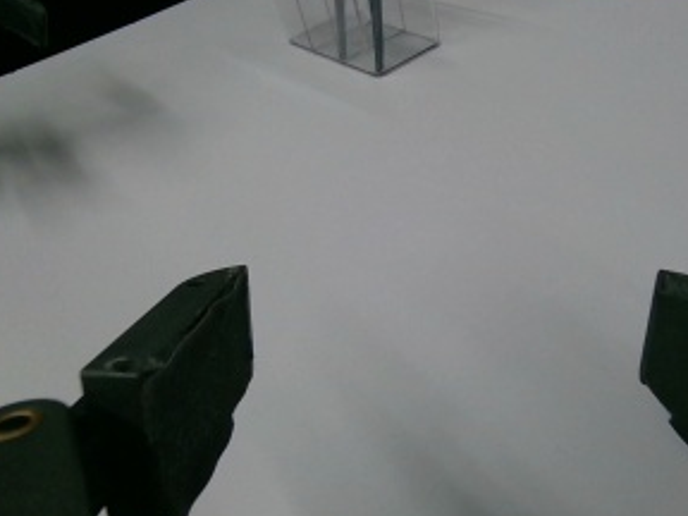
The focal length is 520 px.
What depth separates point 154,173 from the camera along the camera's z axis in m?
0.329

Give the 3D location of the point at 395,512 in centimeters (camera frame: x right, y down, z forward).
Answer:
(1.5, 7.3, 14.7)

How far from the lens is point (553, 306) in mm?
180

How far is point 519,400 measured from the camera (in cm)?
16.0

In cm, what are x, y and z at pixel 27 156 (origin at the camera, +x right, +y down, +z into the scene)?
(-22.6, -7.3, 39.6)

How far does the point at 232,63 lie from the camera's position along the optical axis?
16.92 inches

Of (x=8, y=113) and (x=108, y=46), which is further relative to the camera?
(x=108, y=46)

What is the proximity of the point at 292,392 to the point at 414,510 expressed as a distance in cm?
6.0

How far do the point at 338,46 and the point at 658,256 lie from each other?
0.263m

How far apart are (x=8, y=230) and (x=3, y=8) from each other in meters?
0.134

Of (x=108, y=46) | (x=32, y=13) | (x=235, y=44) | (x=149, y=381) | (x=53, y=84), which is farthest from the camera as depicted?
(x=108, y=46)

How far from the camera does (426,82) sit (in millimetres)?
323

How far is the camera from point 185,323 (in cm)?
7.8

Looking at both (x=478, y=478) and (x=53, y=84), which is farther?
(x=53, y=84)

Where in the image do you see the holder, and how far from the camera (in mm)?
(359, 15), 320 mm

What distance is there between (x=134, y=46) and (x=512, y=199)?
0.445 m

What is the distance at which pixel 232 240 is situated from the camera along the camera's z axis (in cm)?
25.9

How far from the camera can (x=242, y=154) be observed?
318mm
